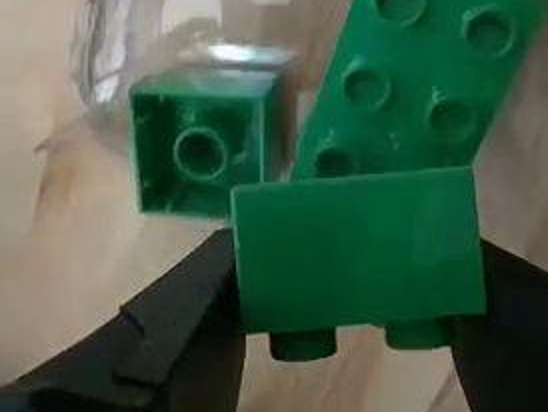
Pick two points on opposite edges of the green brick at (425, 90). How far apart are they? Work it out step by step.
True size ≈ 3.2 cm
Edges: (333, 55), (493, 116)
Size in pixels = √((493 − 333)² + (116 − 55)²) = 171 px
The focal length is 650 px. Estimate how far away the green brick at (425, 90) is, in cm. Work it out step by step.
Depth = focal length × true size ÷ size in pixels = 650 × 3.2 ÷ 171 = 12.2 cm
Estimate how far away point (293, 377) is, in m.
0.211
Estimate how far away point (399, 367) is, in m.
0.203
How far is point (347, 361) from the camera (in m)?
0.206
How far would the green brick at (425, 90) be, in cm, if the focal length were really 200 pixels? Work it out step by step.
Depth = focal length × true size ÷ size in pixels = 200 × 3.2 ÷ 171 = 3.7 cm
